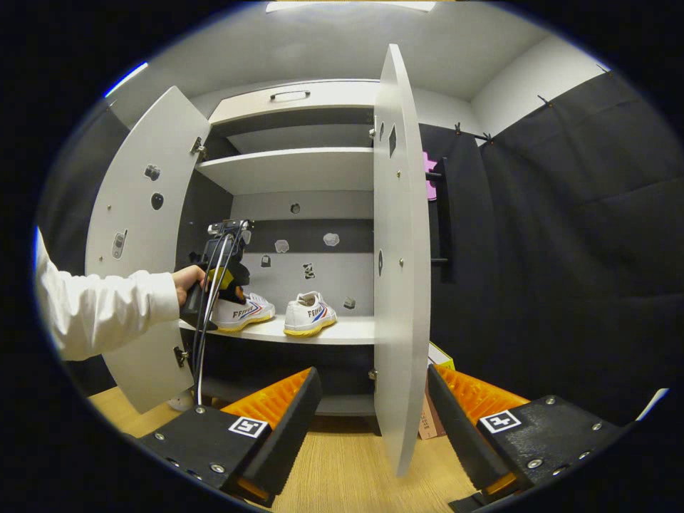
does pixel (345,245) sit further than 500 mm away from the lens
Answer: Yes
How far is pixel (216,204) from me, looking through this camera? (Unit: mm) Leave out the unit.
Answer: 646
What distance separates pixel (464,318) from the camera? (Unit: mm) Leave out the unit.
Answer: 814
Estimate how far from the lens pixel (207,256) is. (Unit: mm) Leave out the unit.
Answer: 403
camera to pixel (479,117) distance pls
(Unit: mm) Leave out the unit.
Answer: 1480
Can you see whether pixel (306,350) or pixel (203,204) is farther from the camera?
Answer: pixel (306,350)
Can you estimate how far pixel (479,117) is from pixel (216,204)? (Unit: mm) Leave out the unit.
Answer: 2287
